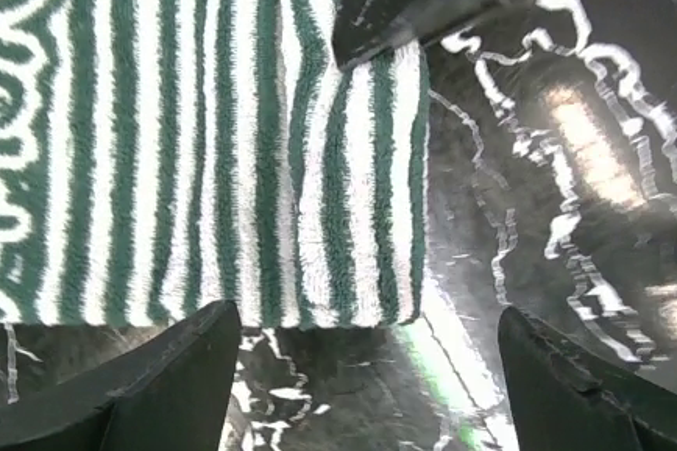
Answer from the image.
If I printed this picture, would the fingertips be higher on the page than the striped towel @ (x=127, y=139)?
no

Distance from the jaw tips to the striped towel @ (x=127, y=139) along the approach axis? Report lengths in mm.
110 mm

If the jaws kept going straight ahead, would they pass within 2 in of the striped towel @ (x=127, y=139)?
no

